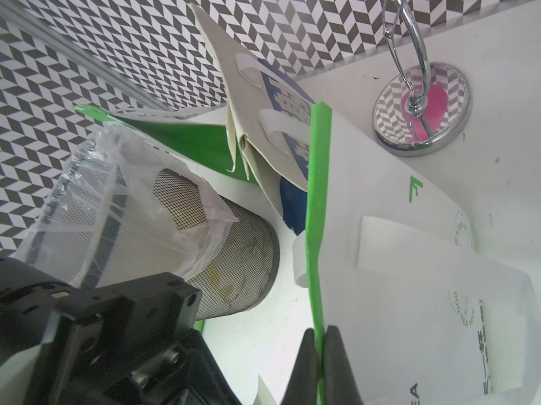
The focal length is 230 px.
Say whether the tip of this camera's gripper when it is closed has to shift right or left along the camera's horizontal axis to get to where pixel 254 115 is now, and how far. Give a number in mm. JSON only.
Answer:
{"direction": "left", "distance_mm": 29}

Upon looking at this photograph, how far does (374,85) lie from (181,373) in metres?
0.471

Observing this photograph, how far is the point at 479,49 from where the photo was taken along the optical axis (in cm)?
31.7

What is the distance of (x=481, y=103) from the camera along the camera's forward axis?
0.963 feet

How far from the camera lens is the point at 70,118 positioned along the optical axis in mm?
702

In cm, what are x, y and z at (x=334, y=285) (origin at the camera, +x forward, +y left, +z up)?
(9.9, -3.0, -3.5)

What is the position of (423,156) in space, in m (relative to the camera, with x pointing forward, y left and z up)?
(0.320, -0.236, 0.066)

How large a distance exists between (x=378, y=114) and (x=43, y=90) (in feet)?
2.663

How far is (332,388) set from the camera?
5.7 centimetres

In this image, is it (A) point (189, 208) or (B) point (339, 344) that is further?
(A) point (189, 208)

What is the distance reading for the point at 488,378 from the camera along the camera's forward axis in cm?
21.3

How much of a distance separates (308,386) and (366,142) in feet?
0.377

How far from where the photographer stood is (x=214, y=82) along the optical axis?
26.43 inches

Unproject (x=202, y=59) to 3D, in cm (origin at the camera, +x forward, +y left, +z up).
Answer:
(60.9, 16.5, 33.4)

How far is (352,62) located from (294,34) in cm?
12.9

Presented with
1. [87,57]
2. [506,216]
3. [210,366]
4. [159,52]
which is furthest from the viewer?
[87,57]

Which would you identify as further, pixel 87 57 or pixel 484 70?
pixel 87 57

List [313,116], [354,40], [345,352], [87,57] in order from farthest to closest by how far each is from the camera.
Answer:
[87,57]
[354,40]
[313,116]
[345,352]

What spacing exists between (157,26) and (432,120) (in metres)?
0.607

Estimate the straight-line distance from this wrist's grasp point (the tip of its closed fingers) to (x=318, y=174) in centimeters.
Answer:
6.6

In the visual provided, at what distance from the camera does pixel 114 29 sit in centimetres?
61.3

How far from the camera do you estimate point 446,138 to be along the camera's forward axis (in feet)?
0.992

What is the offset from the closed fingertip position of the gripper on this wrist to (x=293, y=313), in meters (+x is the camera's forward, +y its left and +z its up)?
(0.320, -0.027, -0.137)

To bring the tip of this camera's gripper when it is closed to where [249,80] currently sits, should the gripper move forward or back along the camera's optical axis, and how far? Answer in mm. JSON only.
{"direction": "forward", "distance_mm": 119}

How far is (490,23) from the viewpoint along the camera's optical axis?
0.319 metres

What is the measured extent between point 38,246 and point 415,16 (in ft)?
2.166

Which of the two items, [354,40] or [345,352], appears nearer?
[345,352]
